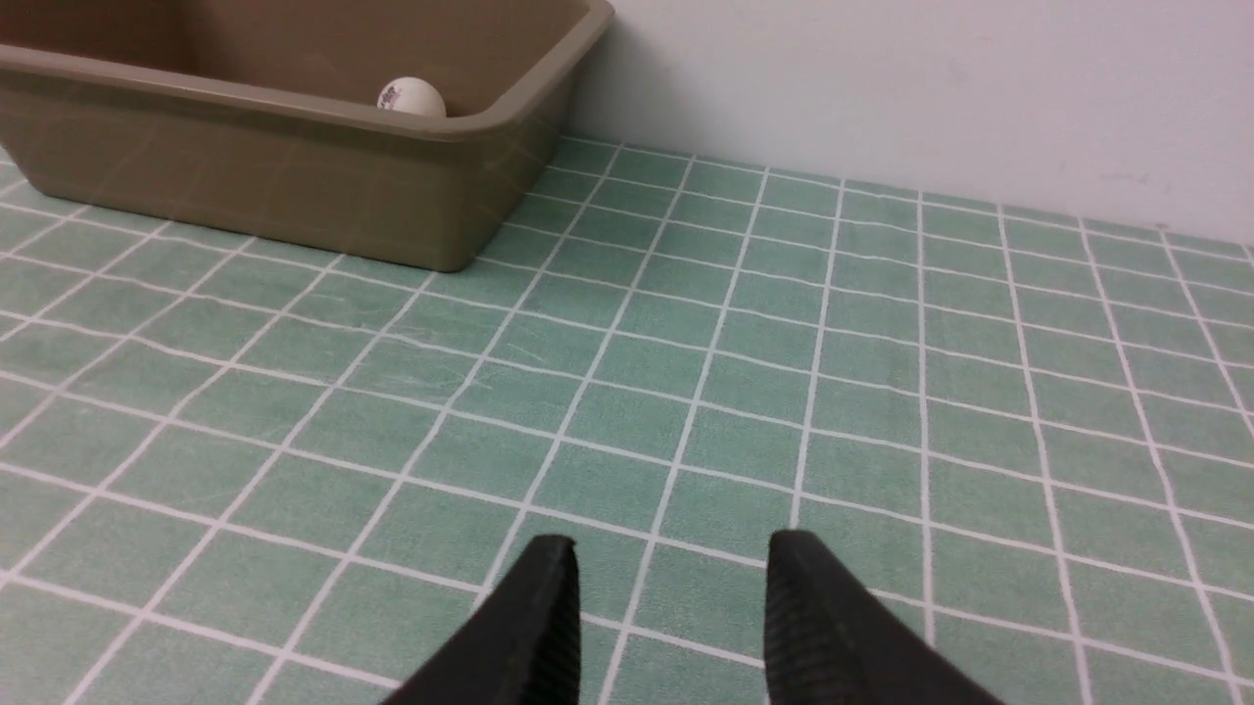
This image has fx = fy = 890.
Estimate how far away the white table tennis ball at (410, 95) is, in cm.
51.7
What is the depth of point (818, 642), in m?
0.089
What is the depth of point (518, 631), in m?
0.089
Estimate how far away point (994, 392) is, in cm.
40.0
